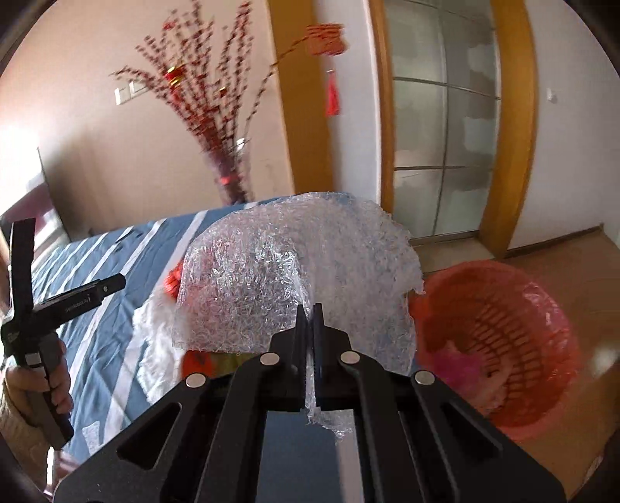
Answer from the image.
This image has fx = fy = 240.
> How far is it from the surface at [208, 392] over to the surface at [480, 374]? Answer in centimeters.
42.2 centimeters
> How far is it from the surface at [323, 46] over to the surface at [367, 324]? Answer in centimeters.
41.0 centimeters
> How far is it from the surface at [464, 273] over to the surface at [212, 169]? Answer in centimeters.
59.6 centimeters
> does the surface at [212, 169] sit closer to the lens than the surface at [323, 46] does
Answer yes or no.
No
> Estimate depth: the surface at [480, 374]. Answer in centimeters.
28.5 centimeters
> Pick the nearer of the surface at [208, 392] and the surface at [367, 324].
The surface at [208, 392]
